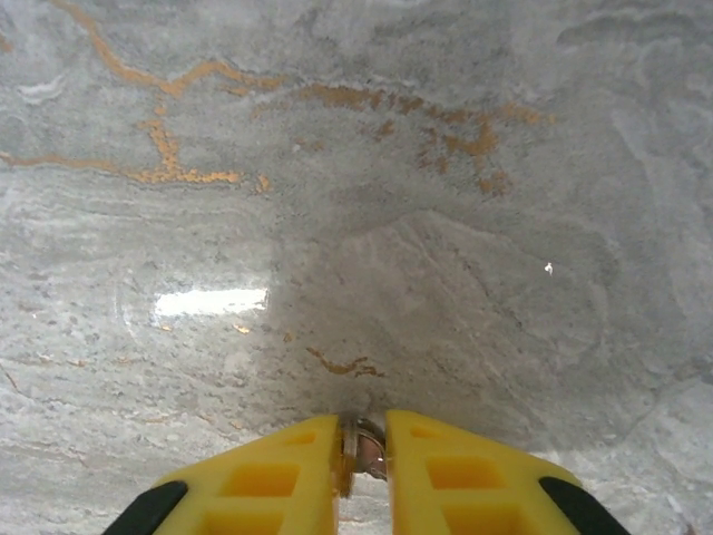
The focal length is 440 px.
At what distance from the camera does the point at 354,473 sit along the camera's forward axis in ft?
0.321

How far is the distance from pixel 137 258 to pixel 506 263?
0.223ft

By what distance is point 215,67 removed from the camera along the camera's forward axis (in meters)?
0.067

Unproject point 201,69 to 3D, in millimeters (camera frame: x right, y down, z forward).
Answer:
(-24, -31, 67)

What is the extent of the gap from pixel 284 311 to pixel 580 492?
5.6cm

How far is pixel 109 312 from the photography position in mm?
88

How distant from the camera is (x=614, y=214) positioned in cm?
7.1

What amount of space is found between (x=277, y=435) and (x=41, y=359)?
2.26 inches

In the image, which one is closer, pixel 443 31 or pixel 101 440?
pixel 443 31

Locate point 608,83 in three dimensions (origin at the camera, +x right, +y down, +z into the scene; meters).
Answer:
(0.037, -0.027, 0.063)

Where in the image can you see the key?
[365,446]

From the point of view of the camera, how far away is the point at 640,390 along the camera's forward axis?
3.33 inches

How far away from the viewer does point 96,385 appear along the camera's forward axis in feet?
0.316

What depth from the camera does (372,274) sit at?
79 millimetres

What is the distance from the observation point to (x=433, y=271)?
0.078 m

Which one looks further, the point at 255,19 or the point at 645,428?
the point at 645,428

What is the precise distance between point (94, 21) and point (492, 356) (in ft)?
0.288

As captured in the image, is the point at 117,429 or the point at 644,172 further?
the point at 117,429
